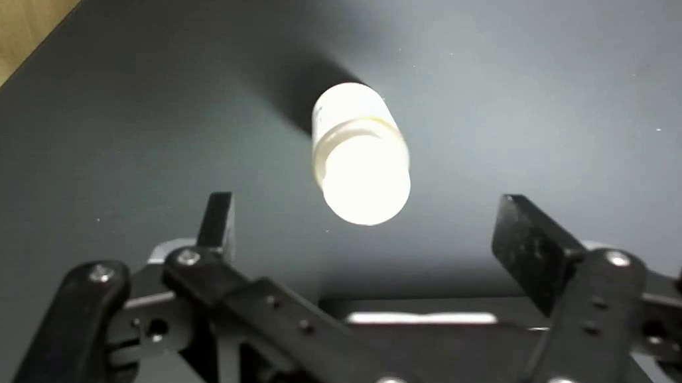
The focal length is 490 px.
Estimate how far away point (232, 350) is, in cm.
9.5
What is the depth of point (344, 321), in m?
0.362
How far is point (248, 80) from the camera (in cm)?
33.0
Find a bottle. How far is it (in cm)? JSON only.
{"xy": [361, 154], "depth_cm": 24.3}
